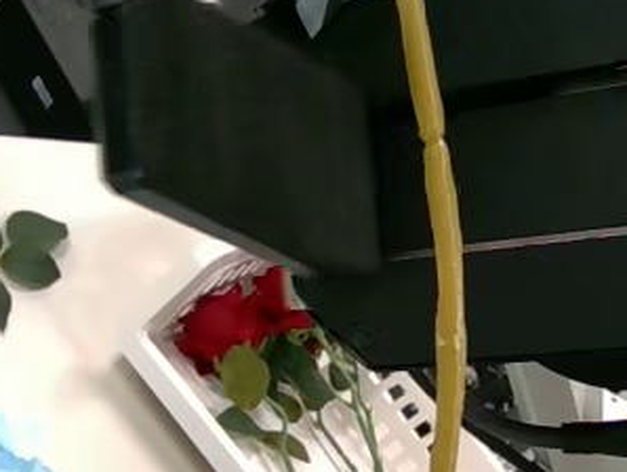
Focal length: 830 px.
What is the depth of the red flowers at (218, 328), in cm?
70.7
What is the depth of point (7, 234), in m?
0.639
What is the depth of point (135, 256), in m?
0.769
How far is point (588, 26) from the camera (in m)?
0.128
